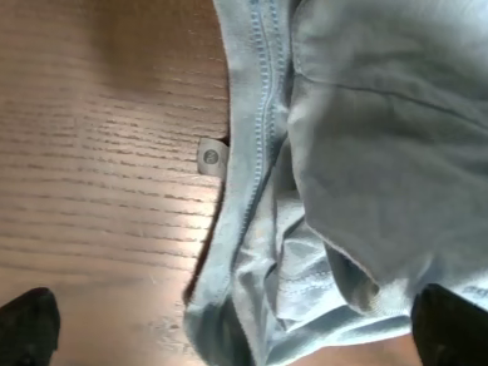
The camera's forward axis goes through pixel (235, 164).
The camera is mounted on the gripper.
Estimate the position of the small pale tag with respect to the gripper's fingertips: three numbers x, y, z in cm, camera axes x right, y up, z forward.
=> (-0.9, 3.9, 7.4)
